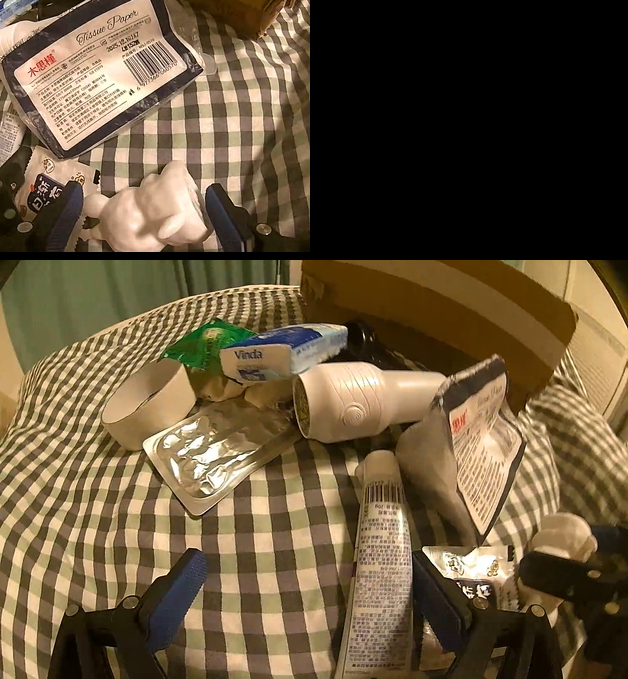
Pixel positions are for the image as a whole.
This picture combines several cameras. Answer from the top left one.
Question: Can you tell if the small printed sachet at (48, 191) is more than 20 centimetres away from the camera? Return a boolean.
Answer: false

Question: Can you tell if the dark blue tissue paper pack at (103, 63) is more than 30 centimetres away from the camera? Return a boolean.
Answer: false

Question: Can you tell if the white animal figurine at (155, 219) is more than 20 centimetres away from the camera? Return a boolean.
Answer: false

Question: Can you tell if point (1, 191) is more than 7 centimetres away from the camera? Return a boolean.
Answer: true

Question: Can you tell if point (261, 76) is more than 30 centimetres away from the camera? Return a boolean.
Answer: false

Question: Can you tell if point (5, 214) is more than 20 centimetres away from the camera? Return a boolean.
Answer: false

